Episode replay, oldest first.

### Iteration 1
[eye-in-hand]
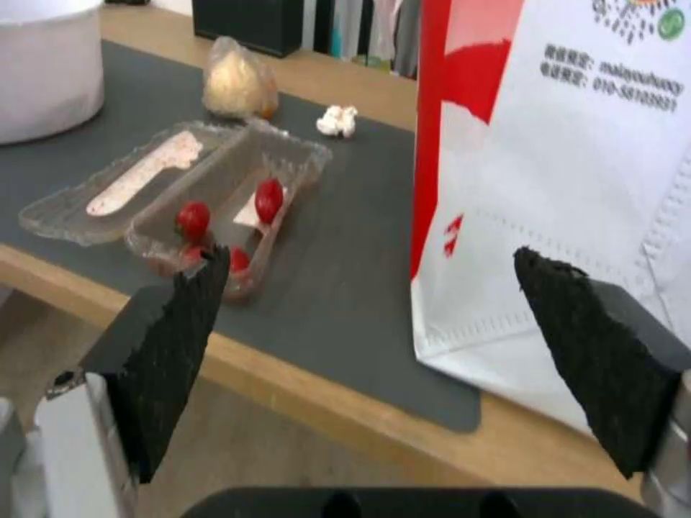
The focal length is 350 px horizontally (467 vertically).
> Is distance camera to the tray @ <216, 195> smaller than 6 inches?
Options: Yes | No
No
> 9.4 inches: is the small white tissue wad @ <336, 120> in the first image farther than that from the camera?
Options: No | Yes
Yes

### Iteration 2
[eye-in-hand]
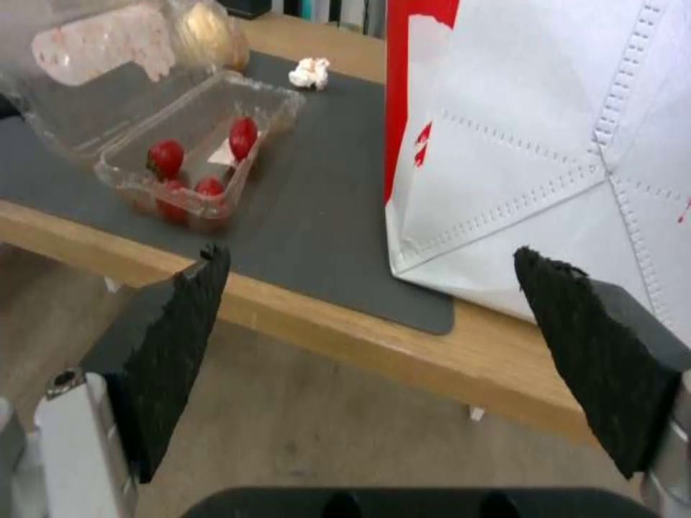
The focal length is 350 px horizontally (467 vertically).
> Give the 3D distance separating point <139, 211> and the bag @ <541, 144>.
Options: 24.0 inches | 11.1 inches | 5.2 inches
11.1 inches
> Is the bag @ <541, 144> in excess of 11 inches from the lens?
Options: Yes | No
No
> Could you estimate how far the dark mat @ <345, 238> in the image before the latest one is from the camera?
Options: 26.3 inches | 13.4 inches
13.4 inches
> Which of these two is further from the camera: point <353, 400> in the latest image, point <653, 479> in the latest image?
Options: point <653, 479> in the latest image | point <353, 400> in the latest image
point <353, 400> in the latest image

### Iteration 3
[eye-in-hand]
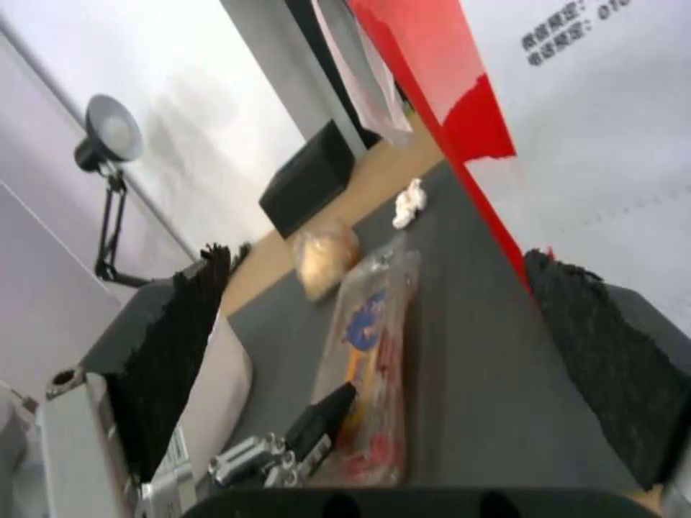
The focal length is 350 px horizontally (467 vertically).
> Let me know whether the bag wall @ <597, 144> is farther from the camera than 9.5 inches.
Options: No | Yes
No
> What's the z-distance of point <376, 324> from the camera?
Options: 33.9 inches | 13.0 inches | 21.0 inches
13.0 inches
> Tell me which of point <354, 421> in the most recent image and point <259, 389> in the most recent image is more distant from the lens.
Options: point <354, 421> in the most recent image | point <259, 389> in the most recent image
point <259, 389> in the most recent image

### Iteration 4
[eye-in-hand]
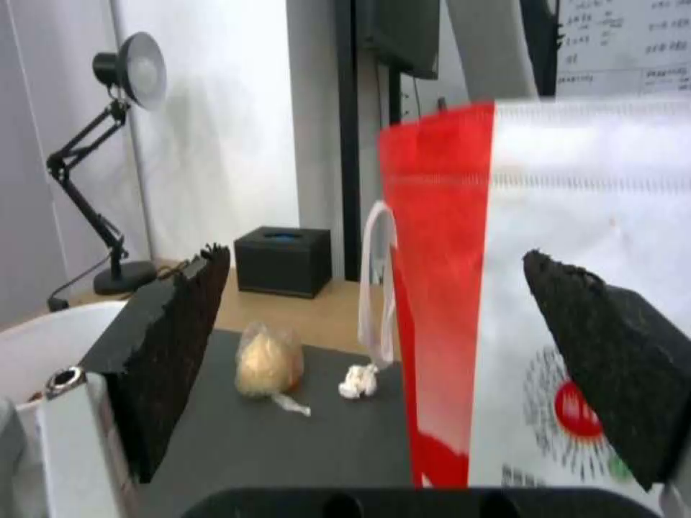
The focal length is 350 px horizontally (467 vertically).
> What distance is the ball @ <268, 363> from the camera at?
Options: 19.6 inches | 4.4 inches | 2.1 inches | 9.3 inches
19.6 inches

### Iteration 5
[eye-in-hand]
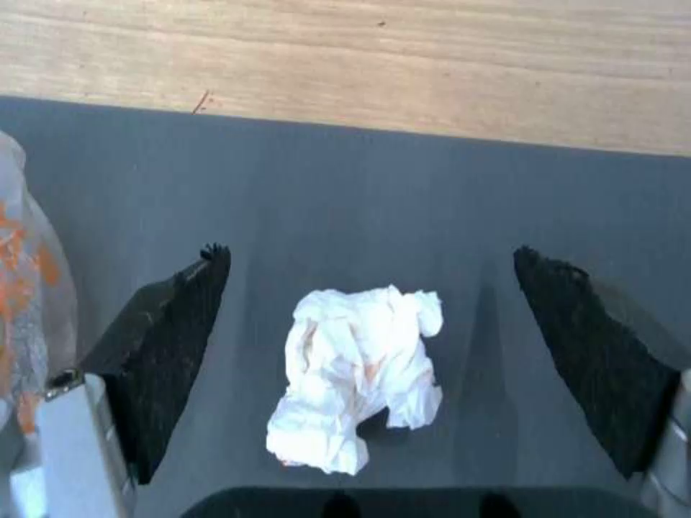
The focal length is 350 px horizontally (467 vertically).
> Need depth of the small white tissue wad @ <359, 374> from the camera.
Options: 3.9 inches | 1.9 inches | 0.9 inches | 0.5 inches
3.9 inches
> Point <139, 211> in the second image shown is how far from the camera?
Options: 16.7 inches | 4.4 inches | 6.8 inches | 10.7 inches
10.7 inches
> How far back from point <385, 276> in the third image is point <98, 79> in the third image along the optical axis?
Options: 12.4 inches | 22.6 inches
22.6 inches
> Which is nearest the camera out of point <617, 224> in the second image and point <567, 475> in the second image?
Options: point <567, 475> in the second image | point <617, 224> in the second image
point <617, 224> in the second image
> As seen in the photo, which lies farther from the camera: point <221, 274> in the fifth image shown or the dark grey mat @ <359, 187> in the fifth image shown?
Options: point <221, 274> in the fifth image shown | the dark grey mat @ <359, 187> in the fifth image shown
the dark grey mat @ <359, 187> in the fifth image shown
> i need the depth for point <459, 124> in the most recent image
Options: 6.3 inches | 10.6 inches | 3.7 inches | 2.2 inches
6.3 inches
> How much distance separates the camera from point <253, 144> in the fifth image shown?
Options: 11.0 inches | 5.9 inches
5.9 inches
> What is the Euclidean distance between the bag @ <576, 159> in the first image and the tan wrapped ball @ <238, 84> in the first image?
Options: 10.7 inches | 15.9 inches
15.9 inches
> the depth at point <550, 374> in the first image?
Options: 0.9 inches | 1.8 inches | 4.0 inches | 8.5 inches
8.5 inches
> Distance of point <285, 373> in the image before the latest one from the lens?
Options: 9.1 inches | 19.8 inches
19.8 inches
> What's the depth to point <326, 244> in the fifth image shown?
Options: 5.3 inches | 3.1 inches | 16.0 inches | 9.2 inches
5.3 inches
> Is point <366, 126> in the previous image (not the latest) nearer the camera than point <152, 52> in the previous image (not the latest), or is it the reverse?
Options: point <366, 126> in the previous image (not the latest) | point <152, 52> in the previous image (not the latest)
point <152, 52> in the previous image (not the latest)
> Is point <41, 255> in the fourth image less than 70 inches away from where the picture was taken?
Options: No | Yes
Yes
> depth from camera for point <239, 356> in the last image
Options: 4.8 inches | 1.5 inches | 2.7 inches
4.8 inches
